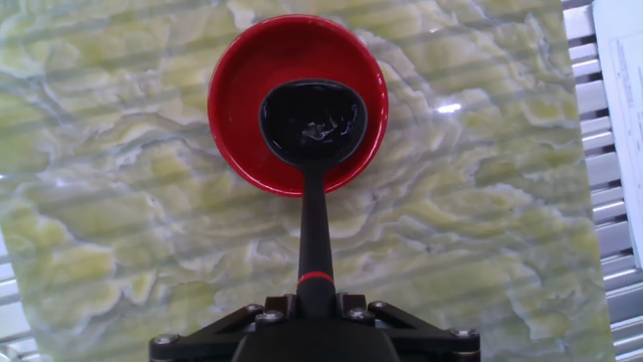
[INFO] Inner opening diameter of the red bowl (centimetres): 15.1
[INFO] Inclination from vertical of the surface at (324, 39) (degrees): 27
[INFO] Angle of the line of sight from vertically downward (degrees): 8
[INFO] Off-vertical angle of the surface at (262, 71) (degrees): 59
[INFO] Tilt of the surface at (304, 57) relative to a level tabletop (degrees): 29
